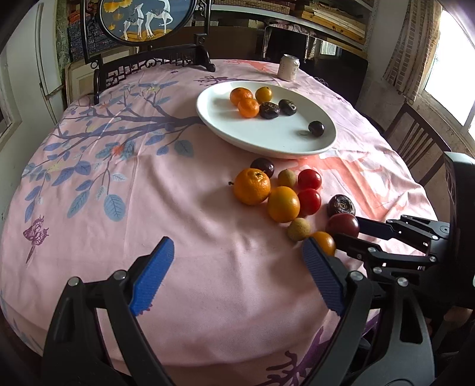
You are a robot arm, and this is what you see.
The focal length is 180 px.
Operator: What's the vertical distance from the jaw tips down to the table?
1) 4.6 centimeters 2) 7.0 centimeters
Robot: 1
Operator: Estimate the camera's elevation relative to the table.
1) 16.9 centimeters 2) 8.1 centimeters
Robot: 1
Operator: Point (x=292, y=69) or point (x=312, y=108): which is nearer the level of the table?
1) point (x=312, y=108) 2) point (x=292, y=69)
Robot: 1
